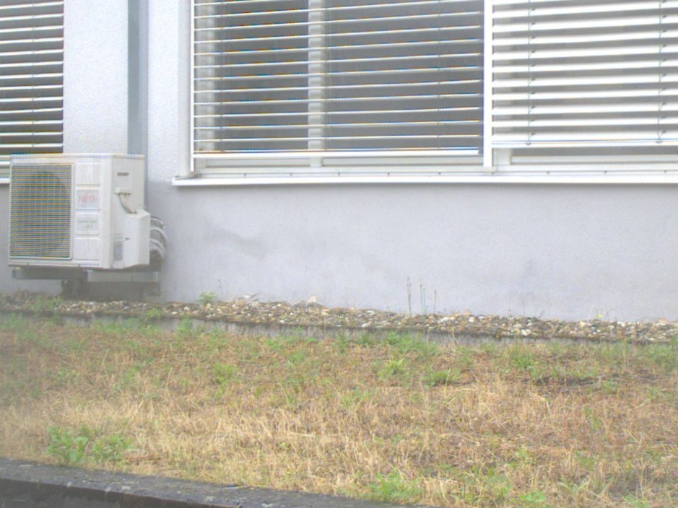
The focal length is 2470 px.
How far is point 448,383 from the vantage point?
32.2 feet

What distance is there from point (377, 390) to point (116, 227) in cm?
431

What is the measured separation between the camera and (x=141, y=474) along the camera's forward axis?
22.9ft

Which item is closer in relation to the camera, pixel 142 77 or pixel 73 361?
pixel 73 361

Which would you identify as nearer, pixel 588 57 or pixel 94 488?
pixel 94 488

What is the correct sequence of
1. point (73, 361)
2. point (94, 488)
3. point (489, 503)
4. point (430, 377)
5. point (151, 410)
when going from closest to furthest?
point (489, 503), point (94, 488), point (151, 410), point (430, 377), point (73, 361)

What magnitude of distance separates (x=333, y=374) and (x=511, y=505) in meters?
4.02

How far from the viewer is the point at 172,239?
549 inches

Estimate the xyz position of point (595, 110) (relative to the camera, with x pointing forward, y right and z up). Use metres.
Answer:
(12.52, 1.29, 0.72)

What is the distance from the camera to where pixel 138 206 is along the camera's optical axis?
44.7 ft

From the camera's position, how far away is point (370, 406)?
8.96 meters

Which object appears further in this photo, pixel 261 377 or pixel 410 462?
pixel 261 377

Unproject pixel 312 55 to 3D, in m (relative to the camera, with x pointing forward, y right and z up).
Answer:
(13.32, -0.14, 1.06)

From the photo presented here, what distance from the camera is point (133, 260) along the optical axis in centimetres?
1360

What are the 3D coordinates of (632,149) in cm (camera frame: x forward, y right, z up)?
(1204, 142, 51)

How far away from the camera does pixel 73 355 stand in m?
11.4

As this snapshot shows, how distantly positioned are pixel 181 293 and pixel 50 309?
76cm

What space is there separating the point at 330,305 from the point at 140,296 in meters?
1.46

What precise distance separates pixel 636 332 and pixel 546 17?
1.67m

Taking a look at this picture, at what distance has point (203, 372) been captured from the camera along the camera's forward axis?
417 inches

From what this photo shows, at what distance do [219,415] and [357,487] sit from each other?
2.11m

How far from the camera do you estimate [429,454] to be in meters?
7.30

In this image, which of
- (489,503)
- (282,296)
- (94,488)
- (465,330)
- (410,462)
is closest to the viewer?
(489,503)
